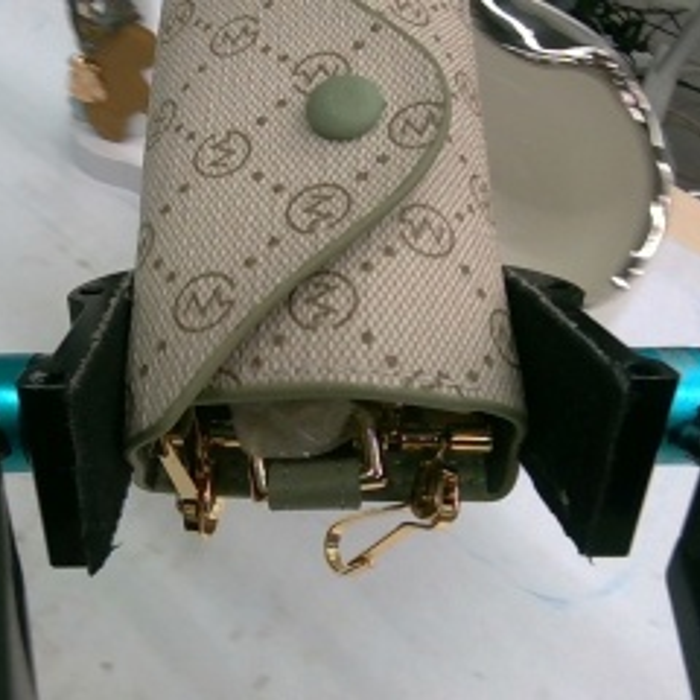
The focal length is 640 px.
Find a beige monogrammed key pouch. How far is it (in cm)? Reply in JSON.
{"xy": [322, 287], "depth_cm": 8.7}
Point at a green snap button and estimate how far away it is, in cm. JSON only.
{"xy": [342, 100], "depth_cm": 9.2}
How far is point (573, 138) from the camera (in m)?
0.185
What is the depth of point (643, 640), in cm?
20.3
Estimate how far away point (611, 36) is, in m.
1.596
